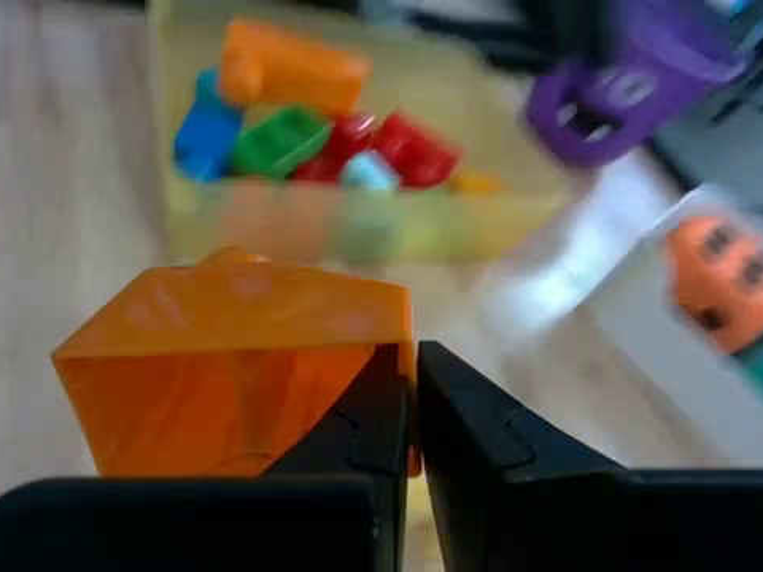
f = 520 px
Prompt: Considering the gripper fingers open to 20 mm, is the green block at 280,143 too wide to fit between them?
Response: yes

Prompt: What camera-frame translation would place the green block at 280,143 exactly where the yellow tray at 290,221 is (left/right, up/down, forward/back)? Answer in mm.
Response: 11 to the right, 52 down and 33 back

Prompt: In camera-relative terms, what left/right, up/down and forward/back movement carries the yellow tray at 290,221 to the position of the orange block at 280,69? Answer in mm.
Response: 12 to the left, 101 up and 39 forward

